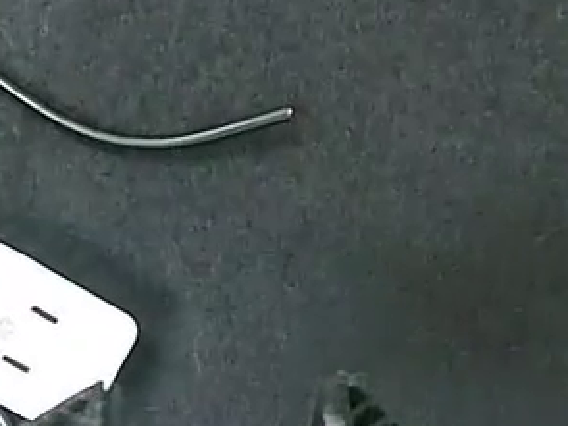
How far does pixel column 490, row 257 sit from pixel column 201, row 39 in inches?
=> Approximately 3.3 in.
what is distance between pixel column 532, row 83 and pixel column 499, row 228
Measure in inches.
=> Approximately 1.3 in.
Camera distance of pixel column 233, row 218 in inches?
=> Approximately 8.0 in.
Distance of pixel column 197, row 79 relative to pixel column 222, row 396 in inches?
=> Approximately 2.9 in.
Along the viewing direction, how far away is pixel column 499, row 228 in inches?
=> Approximately 8.3 in.
